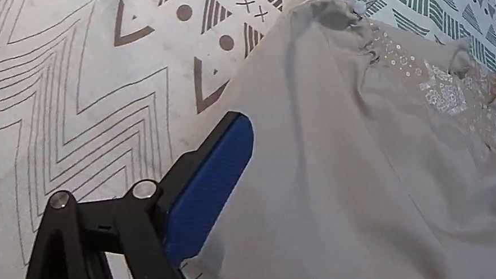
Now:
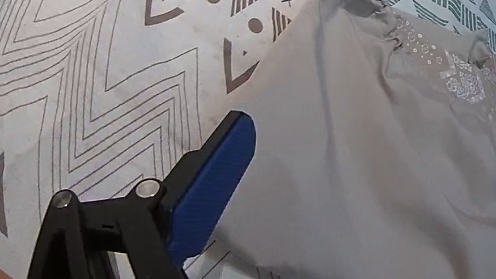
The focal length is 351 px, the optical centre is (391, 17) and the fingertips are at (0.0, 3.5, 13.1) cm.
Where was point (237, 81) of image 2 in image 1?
[208, 101]
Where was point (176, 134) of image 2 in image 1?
[146, 157]
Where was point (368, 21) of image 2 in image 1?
[343, 35]
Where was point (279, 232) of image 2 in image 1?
[251, 253]
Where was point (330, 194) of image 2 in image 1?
[301, 215]
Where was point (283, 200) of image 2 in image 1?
[254, 221]
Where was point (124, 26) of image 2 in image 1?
[94, 48]
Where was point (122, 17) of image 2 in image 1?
[91, 38]
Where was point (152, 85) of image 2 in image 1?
[123, 107]
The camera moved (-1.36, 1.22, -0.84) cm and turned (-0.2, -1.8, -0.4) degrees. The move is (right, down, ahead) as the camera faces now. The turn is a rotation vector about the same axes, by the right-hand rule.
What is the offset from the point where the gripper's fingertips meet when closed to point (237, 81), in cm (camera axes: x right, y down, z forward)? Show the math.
Match in image 1: (208, 101)
Lens distortion: too large to triangulate
Depth by eye ≈ 24.1 cm
Right of the camera ≈ -11.5 cm
Down from the camera ≈ 4.8 cm
Offset = (right, down, depth) − fingertips = (-11.5, 4.8, 24.1) − (0.0, 3.5, 13.1) = (-11.5, 1.3, 11.0) cm
Would closing now pinch that exact spot? no
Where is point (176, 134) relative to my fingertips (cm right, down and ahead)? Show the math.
Match in image 1: (146, 157)
Lens distortion: too large to triangulate
Depth by eye ≈ 18.4 cm
Right of the camera ≈ -13.7 cm
Down from the camera ≈ 7.5 cm
Offset = (right, down, depth) − fingertips = (-13.7, 7.5, 18.4) − (0.0, 3.5, 13.1) = (-13.7, 4.0, 5.3) cm
Would closing now pinch that exact spot? no
